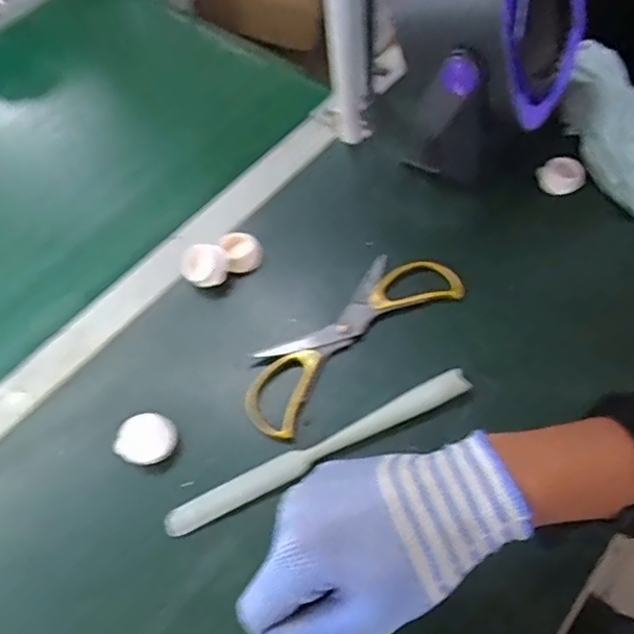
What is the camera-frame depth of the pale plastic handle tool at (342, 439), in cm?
44.1
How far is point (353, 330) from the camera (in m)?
0.480
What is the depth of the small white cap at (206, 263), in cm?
51.7
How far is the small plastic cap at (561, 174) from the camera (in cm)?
56.6
